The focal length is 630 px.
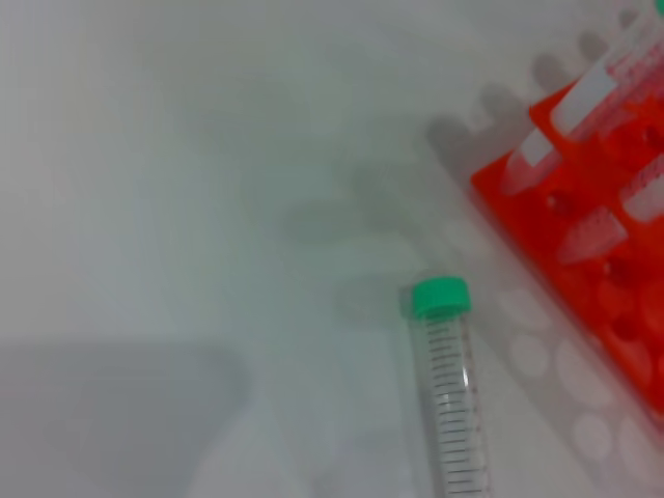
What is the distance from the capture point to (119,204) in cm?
22.4

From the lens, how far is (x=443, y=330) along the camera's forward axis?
9.09 inches

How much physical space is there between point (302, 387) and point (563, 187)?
13.1cm

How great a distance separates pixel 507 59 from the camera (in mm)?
302

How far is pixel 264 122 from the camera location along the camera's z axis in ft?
0.832

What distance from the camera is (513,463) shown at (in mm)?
224

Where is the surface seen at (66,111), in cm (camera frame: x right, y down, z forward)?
(-9.5, -5.2, 23.4)

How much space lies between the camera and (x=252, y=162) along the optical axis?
24.5 centimetres

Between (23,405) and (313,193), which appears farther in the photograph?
(313,193)

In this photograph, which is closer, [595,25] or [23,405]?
[23,405]

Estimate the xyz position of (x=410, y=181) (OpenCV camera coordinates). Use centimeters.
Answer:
(3.5, -2.9, 26.0)

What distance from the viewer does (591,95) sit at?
20.0 centimetres

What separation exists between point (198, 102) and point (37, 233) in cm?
7.9

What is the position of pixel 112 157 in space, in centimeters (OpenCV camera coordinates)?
(-7.7, -3.4, 23.1)

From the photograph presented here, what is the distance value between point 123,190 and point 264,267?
0.057 m

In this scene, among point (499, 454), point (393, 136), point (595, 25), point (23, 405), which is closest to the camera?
point (23, 405)

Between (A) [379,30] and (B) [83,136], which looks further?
(A) [379,30]

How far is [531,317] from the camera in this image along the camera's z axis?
0.817 ft

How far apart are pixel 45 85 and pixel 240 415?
141 millimetres

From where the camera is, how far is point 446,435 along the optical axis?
0.220m

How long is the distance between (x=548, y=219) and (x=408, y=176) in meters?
0.058

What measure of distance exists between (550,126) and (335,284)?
0.092 metres

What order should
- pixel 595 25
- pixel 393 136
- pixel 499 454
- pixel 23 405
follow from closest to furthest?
pixel 23 405 < pixel 499 454 < pixel 393 136 < pixel 595 25
